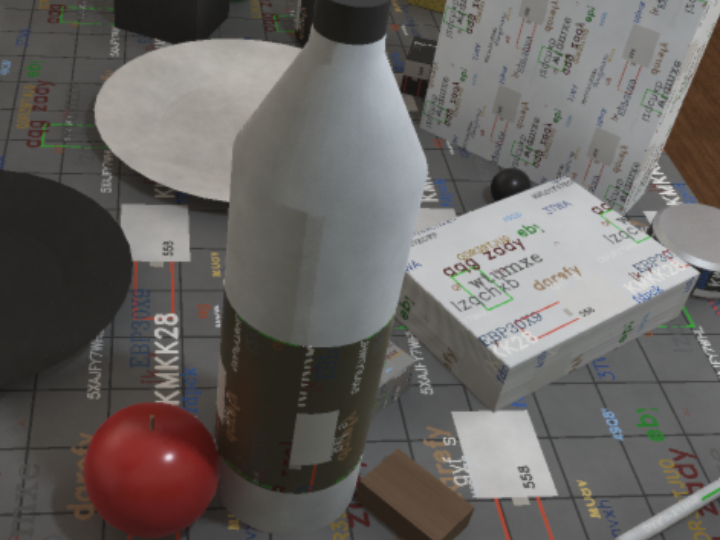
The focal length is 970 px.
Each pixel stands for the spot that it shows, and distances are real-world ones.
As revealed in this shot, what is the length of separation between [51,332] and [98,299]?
42 mm

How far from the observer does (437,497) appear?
1.857 feet

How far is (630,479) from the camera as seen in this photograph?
62.3cm

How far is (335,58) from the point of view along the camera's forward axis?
388 millimetres

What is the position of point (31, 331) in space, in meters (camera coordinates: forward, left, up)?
(0.637, 0.221, -0.041)

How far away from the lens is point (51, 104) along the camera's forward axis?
2.804 feet

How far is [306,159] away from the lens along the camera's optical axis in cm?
39.9

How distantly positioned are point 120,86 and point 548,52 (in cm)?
37.1

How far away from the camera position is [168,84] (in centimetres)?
89.0

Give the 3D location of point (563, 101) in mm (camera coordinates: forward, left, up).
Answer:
(810, -165, 137)

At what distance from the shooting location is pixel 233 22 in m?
1.017

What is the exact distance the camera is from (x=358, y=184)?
402mm

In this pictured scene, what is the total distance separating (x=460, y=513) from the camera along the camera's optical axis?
0.560m

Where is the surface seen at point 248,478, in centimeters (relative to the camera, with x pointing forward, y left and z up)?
(52.6, 6.1, -11.5)
